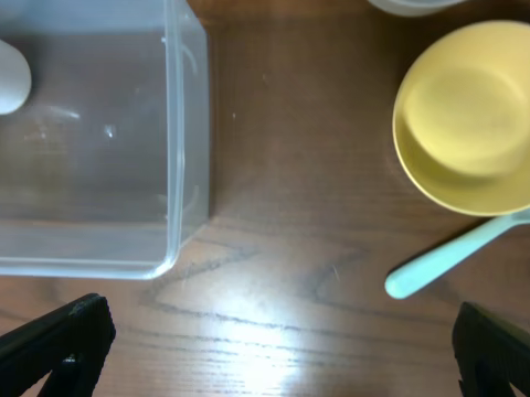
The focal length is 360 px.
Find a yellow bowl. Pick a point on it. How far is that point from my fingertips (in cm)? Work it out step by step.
Where the fingertips would meet: at (276, 328), depth: about 9.5 cm
Yellow bowl: at (495, 110), depth: about 26.0 cm
Forward = object depth - fingertip depth = 26.0 - 9.5 = 16.5 cm
Right of the fingertips: about 16.0 cm
Down from the fingertips: about -9.8 cm
Total distance = sqrt(forward^2 + right^2 + down^2) = sqrt(16.5^2 + 16.0^2 + (-9.8)^2) = 25.0 cm
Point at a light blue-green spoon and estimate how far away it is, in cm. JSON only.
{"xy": [428, 266], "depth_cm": 27.4}
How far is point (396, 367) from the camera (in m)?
0.289
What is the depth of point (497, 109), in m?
0.260
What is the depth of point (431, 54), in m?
0.229
